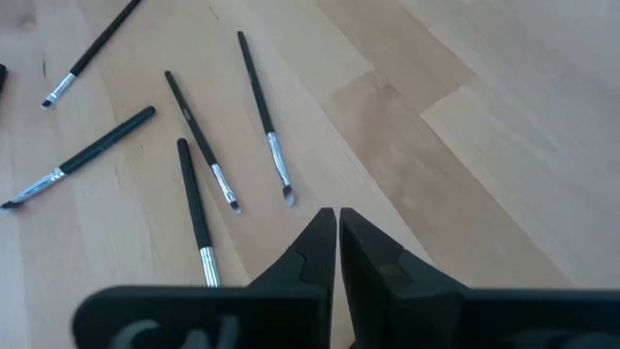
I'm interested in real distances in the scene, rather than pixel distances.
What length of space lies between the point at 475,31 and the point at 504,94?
0.177 ft

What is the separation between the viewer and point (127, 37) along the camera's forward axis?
290mm

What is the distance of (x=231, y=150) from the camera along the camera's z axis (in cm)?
21.9

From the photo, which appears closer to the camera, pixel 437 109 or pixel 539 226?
pixel 539 226

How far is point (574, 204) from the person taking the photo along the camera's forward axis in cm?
16.2

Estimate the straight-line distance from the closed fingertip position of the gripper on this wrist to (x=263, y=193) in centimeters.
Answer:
10.0

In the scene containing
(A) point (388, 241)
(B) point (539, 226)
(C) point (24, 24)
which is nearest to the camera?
(A) point (388, 241)

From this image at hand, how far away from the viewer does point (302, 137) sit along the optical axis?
0.692 feet

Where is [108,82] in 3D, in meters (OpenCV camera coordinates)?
(-0.177, -0.080, 0.272)

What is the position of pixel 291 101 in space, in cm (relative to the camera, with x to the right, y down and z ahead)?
(-1.4, -5.2, 22.4)

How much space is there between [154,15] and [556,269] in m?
0.362

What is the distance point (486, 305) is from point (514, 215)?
158 millimetres

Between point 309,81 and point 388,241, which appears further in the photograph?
point 309,81

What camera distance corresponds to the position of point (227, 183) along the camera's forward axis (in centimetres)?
20.9

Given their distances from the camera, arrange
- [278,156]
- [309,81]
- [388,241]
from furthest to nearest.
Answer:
[309,81], [278,156], [388,241]

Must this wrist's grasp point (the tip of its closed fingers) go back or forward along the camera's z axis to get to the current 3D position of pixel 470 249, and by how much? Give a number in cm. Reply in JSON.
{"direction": "forward", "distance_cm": 5.5}

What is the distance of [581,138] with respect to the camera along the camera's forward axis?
0.173 m

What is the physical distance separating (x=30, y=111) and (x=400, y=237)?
0.332 metres

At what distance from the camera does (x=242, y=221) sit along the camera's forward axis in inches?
7.74

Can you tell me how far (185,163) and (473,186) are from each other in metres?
0.183

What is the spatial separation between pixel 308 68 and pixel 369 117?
6.3 centimetres

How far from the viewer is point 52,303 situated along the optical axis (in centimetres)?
20.2

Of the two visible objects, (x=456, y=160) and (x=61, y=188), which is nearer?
(x=456, y=160)

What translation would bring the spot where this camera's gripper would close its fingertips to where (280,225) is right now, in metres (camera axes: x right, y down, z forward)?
(-0.029, 0.012, 0.081)

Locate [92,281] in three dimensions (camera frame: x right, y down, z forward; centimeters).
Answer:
(-14.2, 6.9, 20.2)

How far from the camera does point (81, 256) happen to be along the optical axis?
211mm

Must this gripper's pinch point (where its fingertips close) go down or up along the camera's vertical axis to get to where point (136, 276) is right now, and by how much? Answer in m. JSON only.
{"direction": "down", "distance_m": 0.046}
